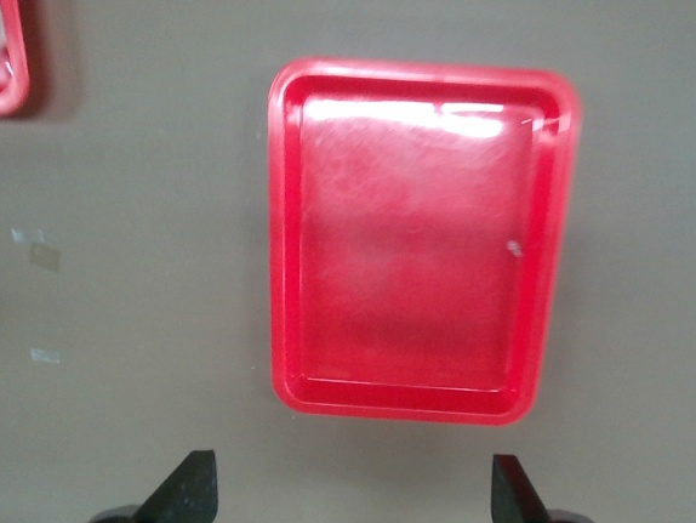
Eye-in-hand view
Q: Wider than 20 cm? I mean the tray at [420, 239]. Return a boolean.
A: true
